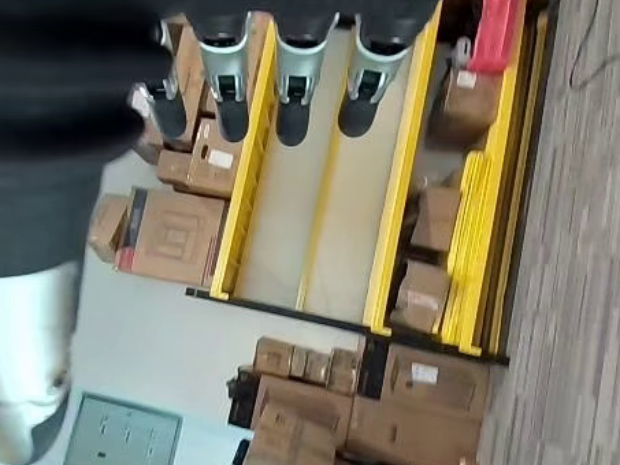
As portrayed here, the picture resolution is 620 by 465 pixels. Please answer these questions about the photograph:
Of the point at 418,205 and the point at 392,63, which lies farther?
the point at 418,205

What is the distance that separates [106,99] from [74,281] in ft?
0.171

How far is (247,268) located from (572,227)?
4.597 ft

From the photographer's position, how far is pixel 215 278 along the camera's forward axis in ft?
6.618

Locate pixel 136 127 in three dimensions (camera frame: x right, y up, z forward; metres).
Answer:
(-0.028, 0.017, 0.068)

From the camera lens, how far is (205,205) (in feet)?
7.063

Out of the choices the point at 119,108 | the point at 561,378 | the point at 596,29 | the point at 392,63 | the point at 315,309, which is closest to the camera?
the point at 119,108

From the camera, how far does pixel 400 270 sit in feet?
6.618

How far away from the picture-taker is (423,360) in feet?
6.256

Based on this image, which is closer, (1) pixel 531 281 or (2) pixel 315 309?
(1) pixel 531 281

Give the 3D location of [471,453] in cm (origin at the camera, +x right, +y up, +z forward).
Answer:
(65.3, -90.9, 183.2)

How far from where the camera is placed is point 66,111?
0.054 meters

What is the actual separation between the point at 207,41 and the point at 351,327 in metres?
1.913

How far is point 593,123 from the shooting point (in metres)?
1.680

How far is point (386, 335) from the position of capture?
1.862 metres

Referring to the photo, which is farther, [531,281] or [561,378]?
[531,281]

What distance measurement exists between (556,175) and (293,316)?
1.216 meters

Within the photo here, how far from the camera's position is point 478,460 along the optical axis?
6.216 ft

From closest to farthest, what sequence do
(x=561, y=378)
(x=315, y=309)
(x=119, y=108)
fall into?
(x=119, y=108)
(x=561, y=378)
(x=315, y=309)

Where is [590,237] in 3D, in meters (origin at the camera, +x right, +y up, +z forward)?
(0.882, -0.022, 1.537)

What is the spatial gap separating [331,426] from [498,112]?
61.14 inches

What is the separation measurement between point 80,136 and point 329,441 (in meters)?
1.920

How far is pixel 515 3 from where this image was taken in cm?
216.3
